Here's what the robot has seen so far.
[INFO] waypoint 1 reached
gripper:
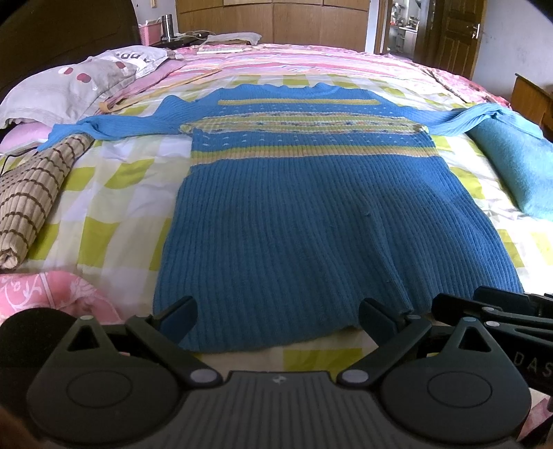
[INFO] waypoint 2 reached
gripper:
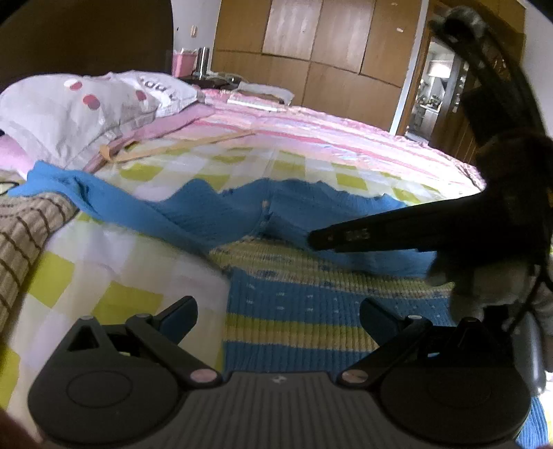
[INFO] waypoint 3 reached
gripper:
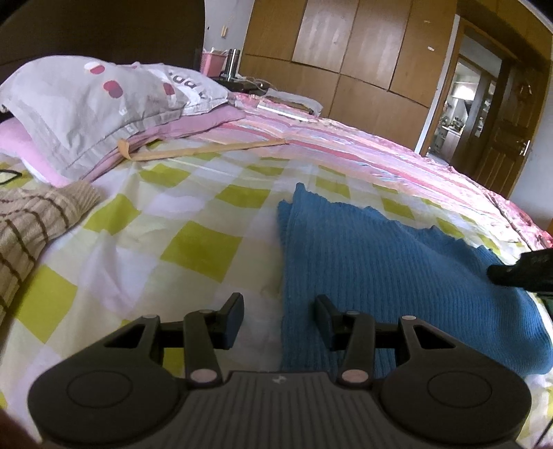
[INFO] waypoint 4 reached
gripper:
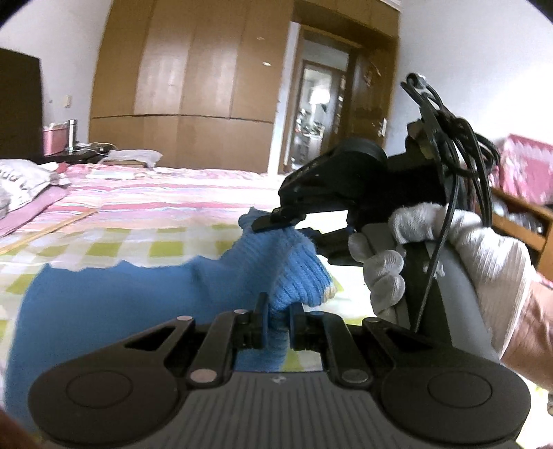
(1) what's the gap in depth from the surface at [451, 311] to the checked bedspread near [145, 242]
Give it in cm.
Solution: 30.9 cm.
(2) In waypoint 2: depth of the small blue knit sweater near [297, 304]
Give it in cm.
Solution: 20.4 cm.
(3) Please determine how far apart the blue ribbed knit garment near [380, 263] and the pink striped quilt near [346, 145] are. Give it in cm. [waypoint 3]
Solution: 59.1 cm.
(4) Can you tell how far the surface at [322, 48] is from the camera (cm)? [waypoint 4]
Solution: 277.3 cm.
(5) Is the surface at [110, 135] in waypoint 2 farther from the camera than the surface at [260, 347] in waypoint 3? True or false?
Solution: True.
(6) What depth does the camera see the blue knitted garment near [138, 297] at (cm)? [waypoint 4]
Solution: 24.4 cm.
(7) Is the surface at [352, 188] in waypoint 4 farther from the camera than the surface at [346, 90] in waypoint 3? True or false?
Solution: False.
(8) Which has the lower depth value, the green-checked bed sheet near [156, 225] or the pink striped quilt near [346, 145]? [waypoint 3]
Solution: The green-checked bed sheet.
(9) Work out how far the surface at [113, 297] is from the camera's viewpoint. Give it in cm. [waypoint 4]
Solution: 23.6 cm.
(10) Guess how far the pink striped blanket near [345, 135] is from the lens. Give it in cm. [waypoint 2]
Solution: 79.1 cm.
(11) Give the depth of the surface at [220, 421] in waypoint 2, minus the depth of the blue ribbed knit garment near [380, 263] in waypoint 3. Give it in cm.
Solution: -17.2 cm.
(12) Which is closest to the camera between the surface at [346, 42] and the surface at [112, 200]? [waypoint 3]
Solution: The surface at [112, 200].
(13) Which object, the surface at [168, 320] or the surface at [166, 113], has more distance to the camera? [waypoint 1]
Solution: The surface at [166, 113].
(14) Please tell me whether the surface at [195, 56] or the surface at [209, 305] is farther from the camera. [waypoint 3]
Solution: The surface at [195, 56].
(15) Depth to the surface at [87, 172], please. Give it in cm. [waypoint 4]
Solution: 84.2 cm.
